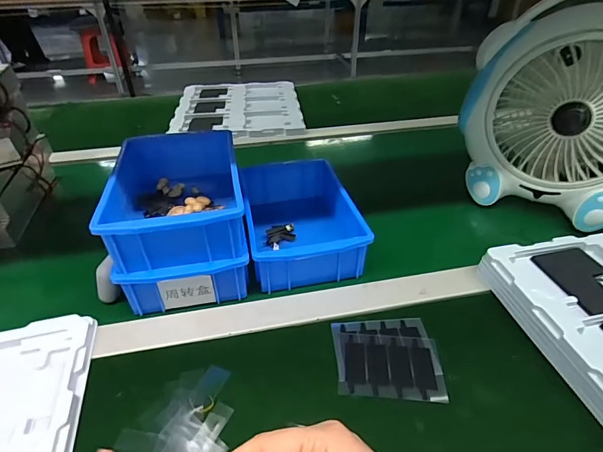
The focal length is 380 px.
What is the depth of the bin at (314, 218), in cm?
48.5
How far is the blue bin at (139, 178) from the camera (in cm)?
42.6
